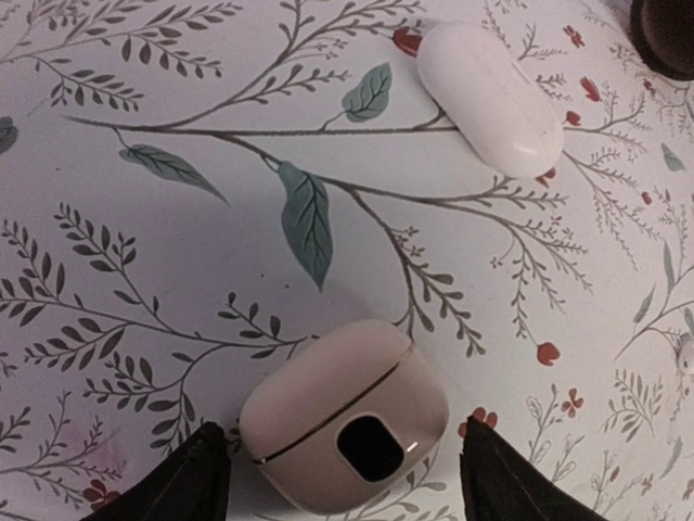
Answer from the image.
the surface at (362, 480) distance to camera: 8 cm
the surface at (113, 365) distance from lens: 9 cm
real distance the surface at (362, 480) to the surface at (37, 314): 11 cm
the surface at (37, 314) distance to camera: 9 cm
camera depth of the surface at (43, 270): 9 cm
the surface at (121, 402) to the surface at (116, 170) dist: 7 cm
